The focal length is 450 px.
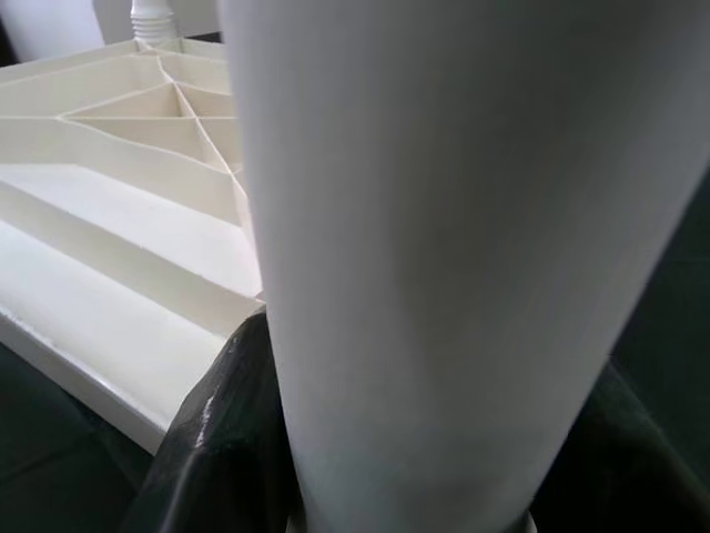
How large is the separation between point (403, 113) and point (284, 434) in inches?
1.76

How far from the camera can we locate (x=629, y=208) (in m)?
0.047

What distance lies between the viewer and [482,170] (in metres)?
0.043

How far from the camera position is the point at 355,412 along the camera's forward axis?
0.052m

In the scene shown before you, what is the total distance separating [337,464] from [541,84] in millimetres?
47

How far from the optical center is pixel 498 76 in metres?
0.039

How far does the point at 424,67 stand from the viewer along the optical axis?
0.129 feet

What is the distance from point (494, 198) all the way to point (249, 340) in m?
0.042

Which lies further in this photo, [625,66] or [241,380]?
[241,380]

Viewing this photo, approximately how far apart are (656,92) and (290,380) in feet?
0.158

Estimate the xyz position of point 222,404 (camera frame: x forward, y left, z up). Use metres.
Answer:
(0.058, 0.017, -0.018)

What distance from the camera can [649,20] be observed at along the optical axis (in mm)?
36

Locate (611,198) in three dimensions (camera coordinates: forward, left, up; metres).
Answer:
(0.045, -0.026, 0.006)

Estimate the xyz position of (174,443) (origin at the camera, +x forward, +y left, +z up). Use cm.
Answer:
(5.6, 2.2, -2.3)

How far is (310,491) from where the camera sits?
0.200 feet

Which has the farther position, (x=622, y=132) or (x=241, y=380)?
(x=241, y=380)

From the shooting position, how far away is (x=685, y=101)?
0.135 feet

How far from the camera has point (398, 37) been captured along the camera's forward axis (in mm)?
38

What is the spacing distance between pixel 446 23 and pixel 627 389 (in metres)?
0.051
